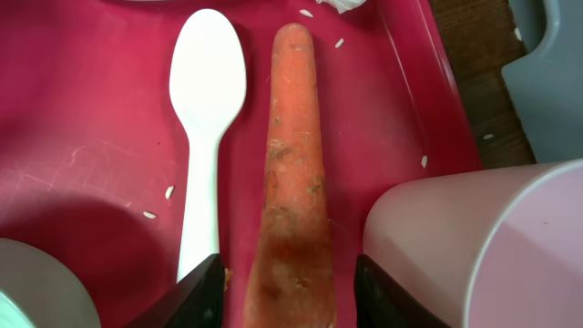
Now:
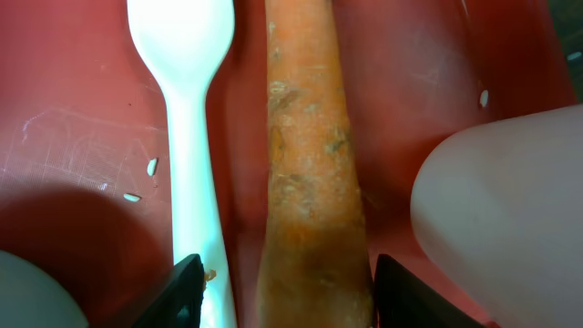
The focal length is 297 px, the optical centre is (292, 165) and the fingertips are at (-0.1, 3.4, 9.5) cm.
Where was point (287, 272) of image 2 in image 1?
[272, 279]
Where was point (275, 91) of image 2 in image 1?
[274, 146]
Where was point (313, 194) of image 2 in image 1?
[296, 222]
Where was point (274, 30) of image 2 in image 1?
[276, 104]
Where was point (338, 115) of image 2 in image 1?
[317, 167]
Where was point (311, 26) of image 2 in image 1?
[303, 105]
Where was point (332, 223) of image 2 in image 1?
[308, 245]
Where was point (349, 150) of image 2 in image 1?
[323, 192]
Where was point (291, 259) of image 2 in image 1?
[275, 269]
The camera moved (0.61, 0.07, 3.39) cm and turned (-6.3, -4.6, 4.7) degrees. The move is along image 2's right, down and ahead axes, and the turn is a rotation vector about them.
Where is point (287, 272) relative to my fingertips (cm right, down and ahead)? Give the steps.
In image 1: (272, 279)
Lens distortion: small
With the camera's turn undone = (272, 279) rotated by (6.3, 4.6, -4.7) degrees = (304, 243)
Shift in y = 243 - 272 = -29 px
Pixels from centre = 243 - 165 = 78 px
Depth = (focal length * move down - pixels from centre * move ahead) / shift = (297 * 0.07 - 78 * 3.39) / (-29) = (20.79 - 264.42) / (-29) = -243.63 / (-29) = 8.4 cm
Right of the camera = (x - centre x) * depth / focal length = (287 - 292) * 8.4 / 297 = -0.1 cm
Down from the camera = (y - centre y) * depth / focal length = (272 - 165) * 8.4 / 297 = 3.0 cm
From the fingertips = (right, down, depth) - fingertips = (-0.1, 3.0, 8.4) - (-0.1, 3.4, 9.5) = (0.0, -0.4, -1.1) cm
Would closing now pinch that exact spot? yes
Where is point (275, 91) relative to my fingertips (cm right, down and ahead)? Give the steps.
In image 1: (274, 146)
Lens distortion: small
With the camera's turn undone = (274, 146) rotated by (6.3, 4.6, -4.7) degrees = (295, 114)
Shift in y = 114 - 91 = 23 px
Pixels from centre = 114 - 165 = -51 px
Depth = (focal length * move down - pixels from centre * move ahead) / shift = (297 * 0.07 - (-51) * 3.39) / 23 = (20.79 - (-172.89)) / 23 = 193.68 / 23 = 8.4 cm
Right of the camera = (x - centre x) * depth / focal length = (275 - 292) * 8.4 / 297 = -0.5 cm
Down from the camera = (y - centre y) * depth / focal length = (91 - 165) * 8.4 / 297 = -2.1 cm
From the fingertips = (right, down, depth) - fingertips = (-0.5, -2.1, 8.4) - (-0.1, 3.4, 9.5) = (-0.4, -5.5, -1.1) cm
Would closing now pinch that exact spot? no
